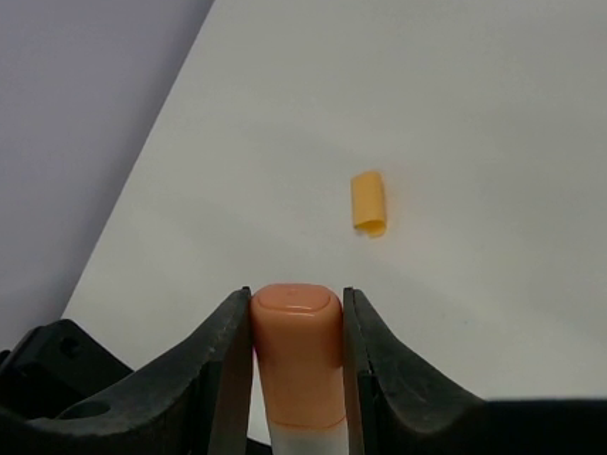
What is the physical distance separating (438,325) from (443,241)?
5.4 centimetres

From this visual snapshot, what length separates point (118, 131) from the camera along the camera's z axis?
2.112 ft

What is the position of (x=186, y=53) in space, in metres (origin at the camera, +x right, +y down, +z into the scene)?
(-0.138, -0.206, 0.667)

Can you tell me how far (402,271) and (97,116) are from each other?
41.4cm

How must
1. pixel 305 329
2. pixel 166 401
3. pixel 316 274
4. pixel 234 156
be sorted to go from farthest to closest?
pixel 234 156 → pixel 316 274 → pixel 305 329 → pixel 166 401

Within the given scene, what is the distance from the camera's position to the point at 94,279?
61.6cm

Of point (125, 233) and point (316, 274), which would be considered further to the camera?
point (125, 233)

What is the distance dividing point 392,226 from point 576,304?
13.3 cm

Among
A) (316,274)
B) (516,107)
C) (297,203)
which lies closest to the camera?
(516,107)

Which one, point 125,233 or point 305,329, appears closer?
point 305,329

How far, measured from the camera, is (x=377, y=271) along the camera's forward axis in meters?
0.385

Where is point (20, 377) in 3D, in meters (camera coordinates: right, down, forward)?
(-0.092, 0.049, 0.183)

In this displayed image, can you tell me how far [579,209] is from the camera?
0.312 metres

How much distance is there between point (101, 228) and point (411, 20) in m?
0.430

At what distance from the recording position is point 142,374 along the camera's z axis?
9.3cm

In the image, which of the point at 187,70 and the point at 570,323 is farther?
the point at 187,70

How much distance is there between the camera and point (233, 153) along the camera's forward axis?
20.81 inches

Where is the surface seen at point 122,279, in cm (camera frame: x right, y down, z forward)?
(-18.6, 5.4, 58.1)

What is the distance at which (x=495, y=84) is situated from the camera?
0.373 metres

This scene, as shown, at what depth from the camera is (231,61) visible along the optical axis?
0.579m

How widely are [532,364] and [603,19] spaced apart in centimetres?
21.6

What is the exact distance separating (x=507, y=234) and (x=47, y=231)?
1.650 feet

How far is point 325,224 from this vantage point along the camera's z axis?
0.429m
